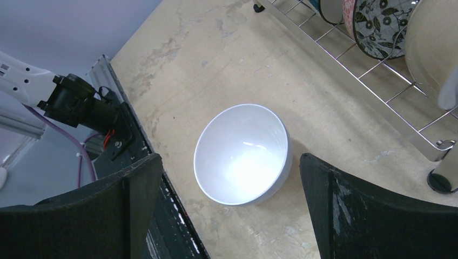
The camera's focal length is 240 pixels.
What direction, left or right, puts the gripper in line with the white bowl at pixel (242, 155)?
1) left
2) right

2

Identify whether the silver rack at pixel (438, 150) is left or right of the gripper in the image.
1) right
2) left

1

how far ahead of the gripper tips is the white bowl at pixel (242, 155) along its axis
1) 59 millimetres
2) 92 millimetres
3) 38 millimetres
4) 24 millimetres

2

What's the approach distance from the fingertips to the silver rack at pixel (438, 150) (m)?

0.011 metres

